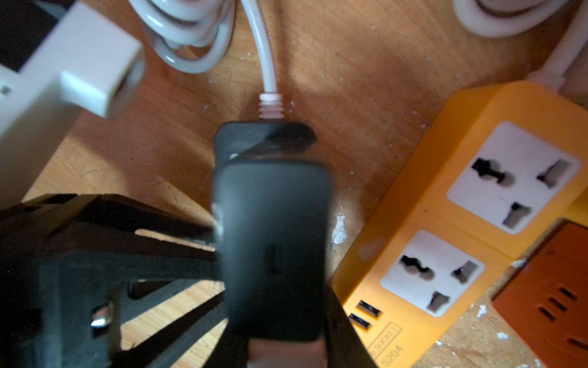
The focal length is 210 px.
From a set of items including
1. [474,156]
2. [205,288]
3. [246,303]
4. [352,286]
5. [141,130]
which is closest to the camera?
[246,303]

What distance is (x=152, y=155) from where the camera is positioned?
140mm

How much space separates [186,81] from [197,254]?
0.10 meters

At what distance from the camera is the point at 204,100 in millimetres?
125

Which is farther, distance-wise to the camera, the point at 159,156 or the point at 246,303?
the point at 159,156

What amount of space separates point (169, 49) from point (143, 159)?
0.234 feet

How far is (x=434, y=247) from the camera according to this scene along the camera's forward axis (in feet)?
0.31

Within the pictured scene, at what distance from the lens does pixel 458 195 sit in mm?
89

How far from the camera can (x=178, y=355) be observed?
0.302ft

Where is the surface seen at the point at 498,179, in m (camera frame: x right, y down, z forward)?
(0.083, -0.002, 0.087)

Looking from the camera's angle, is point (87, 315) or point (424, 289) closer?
point (87, 315)

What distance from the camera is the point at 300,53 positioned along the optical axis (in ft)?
0.36

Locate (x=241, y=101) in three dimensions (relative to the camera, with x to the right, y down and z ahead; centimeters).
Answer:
(-3.2, -4.6, 12.2)

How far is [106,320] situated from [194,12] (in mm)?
115

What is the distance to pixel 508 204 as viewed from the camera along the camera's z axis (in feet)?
0.29

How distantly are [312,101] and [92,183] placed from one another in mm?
173

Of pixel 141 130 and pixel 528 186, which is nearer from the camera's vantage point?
pixel 528 186

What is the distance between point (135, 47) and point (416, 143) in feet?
0.42

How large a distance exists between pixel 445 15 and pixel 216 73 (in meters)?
0.12

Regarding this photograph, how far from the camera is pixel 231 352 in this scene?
64 millimetres

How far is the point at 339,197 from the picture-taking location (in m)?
0.13

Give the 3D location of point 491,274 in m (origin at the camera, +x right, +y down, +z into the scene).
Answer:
(0.088, 0.038, 0.096)

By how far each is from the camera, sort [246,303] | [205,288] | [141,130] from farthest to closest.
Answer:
[205,288] > [141,130] > [246,303]
